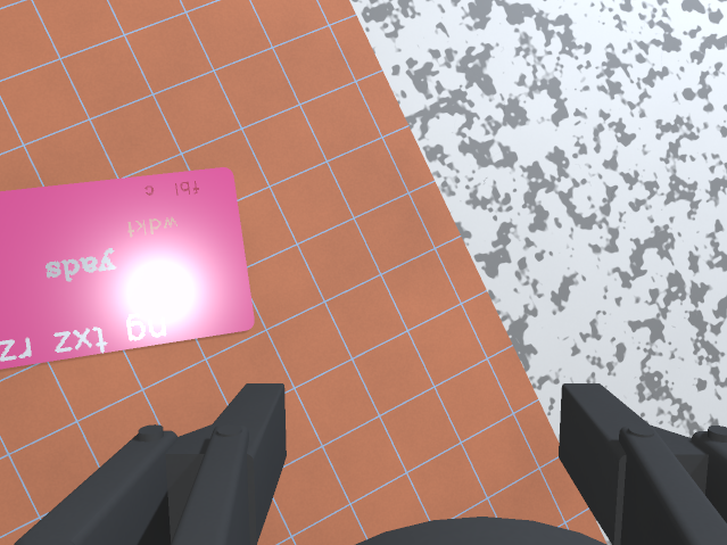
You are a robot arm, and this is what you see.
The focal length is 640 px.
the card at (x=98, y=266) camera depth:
0.203 m
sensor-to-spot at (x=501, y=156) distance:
0.229 m
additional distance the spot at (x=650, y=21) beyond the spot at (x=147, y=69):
0.032 m
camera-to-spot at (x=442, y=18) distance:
0.229 m
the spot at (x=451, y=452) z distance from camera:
0.218 m
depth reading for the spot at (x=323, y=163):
0.218 m
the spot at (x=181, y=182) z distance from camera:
0.209 m
